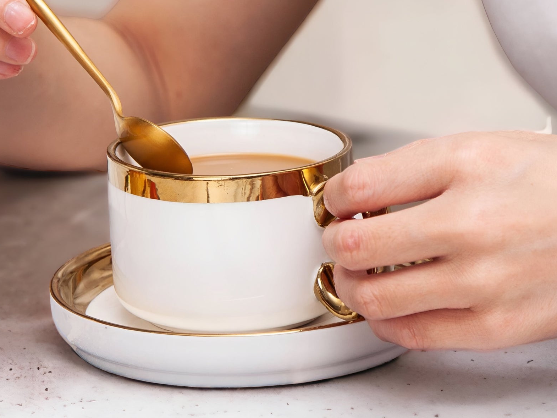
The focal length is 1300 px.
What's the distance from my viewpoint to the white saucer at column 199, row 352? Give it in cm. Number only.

50.8

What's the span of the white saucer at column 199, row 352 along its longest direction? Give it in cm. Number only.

13.8

